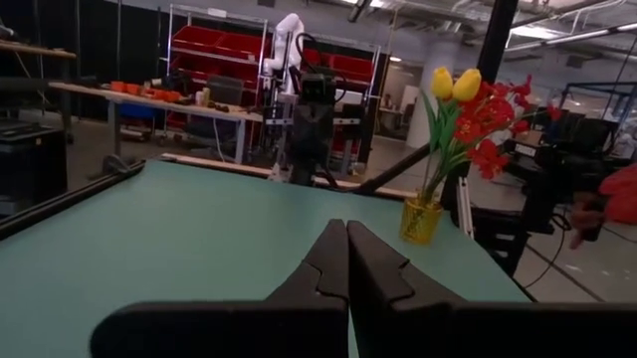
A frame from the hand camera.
Is it the spot at (382,238) or the spot at (322,257) that's closer to the camera?
A: the spot at (322,257) B: the spot at (382,238)
A
Which is at a greater distance from the camera, the spot at (227,111) or the spot at (148,163)?
A: the spot at (227,111) B: the spot at (148,163)
A
I want to know how far the spot at (203,140) is from the camera.
A: 1706.4 cm B: 361.7 cm C: 606.6 cm D: 1017.4 cm
B
What's the depth of the spot at (535,20) in this frame?
A: 221.2 cm B: 311.1 cm C: 437.4 cm D: 157.4 cm
C
I want to know how far the spot at (172,180) is from the camera.
A: 16.5 cm B: 44.1 cm C: 72.2 cm D: 26.9 cm
C
